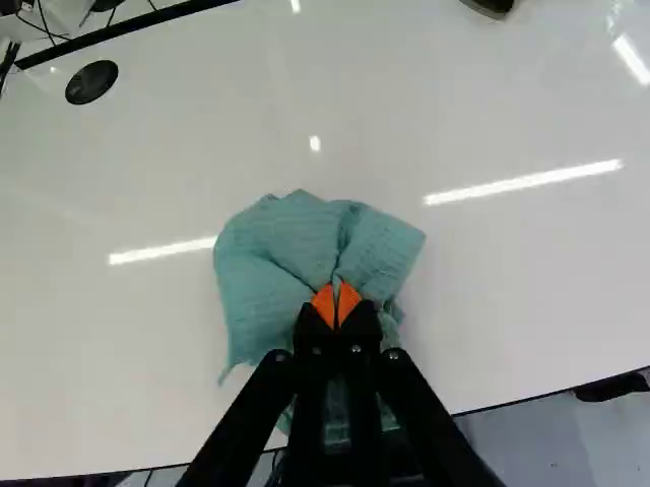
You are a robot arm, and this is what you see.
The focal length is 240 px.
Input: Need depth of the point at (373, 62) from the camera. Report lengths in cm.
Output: Roughly 29.6 centimeters
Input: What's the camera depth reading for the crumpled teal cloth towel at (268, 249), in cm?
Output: Roughly 18.4 centimeters
